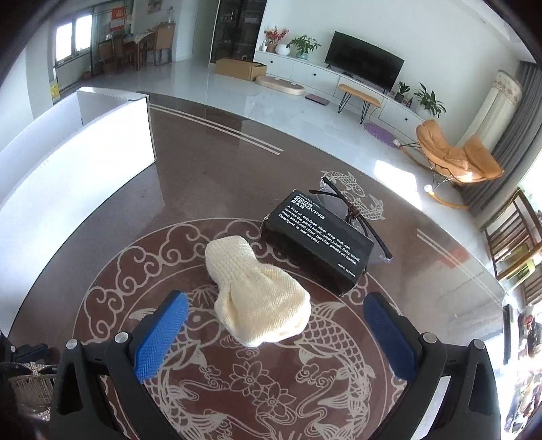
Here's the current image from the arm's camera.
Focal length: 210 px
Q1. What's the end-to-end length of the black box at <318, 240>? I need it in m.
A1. My estimate is 0.100 meters.

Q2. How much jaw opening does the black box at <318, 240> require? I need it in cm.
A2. About 6.2 centimeters, judging by the image.

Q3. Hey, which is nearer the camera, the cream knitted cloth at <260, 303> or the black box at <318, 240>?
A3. The cream knitted cloth is nearer the lens.

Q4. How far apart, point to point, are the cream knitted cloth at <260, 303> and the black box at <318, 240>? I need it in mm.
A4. That's roughly 82 millimeters.

